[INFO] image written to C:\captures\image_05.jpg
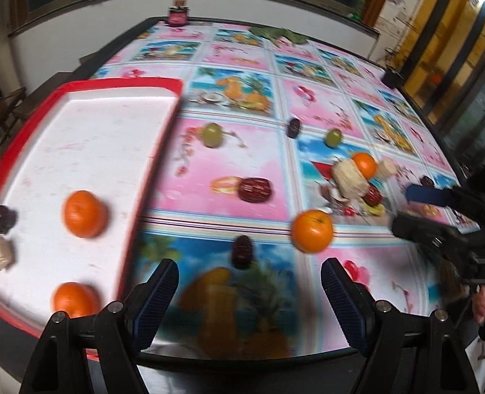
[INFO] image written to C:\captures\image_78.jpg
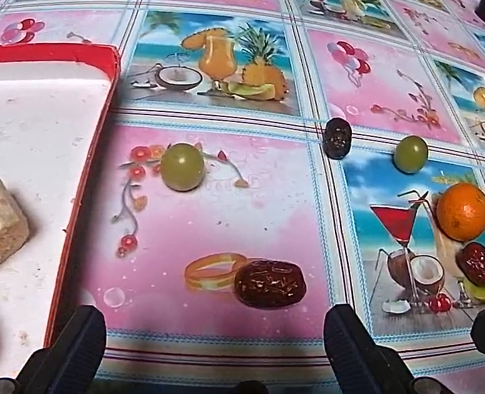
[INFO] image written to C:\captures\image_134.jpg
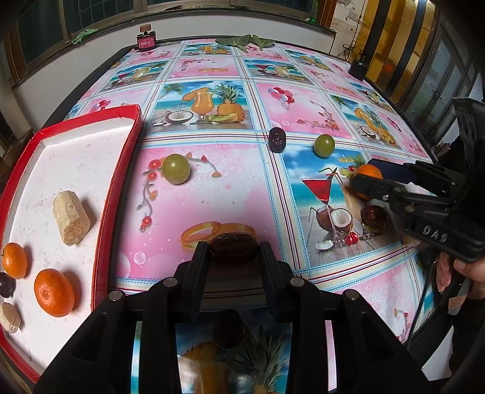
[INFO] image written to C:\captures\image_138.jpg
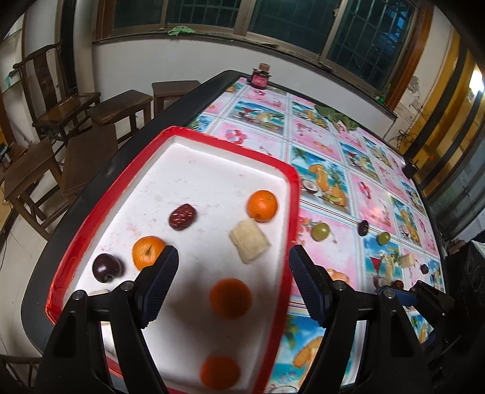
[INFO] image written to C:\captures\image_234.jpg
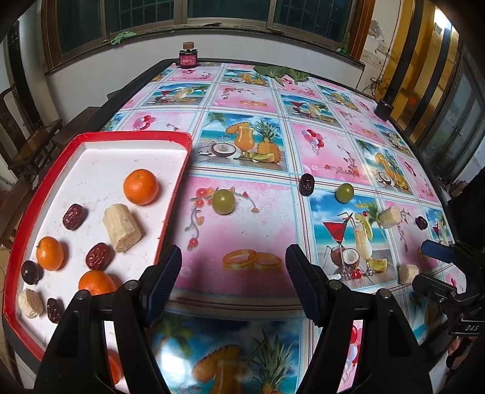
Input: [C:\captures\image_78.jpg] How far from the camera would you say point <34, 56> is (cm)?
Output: 22.5cm
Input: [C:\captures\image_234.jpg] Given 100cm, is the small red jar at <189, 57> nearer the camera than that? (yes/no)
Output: yes
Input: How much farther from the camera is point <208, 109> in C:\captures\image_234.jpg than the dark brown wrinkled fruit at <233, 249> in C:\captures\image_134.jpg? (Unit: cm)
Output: 19.3cm
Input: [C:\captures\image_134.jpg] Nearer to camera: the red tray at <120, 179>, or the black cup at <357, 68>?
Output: the red tray
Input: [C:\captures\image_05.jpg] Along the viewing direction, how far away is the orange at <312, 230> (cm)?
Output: 16.4cm
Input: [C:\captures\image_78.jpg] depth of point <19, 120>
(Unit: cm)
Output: 21.3cm
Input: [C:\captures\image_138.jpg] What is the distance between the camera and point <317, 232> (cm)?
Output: 21.8cm
